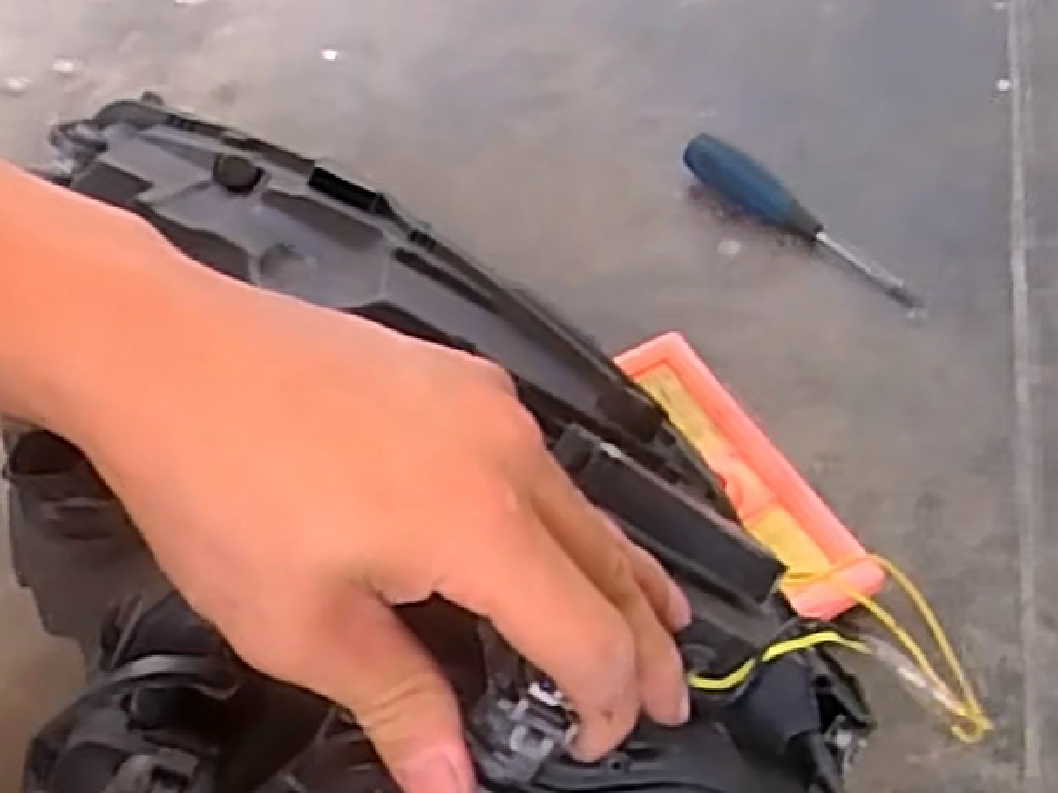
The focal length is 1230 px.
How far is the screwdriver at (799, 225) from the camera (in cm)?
75.1
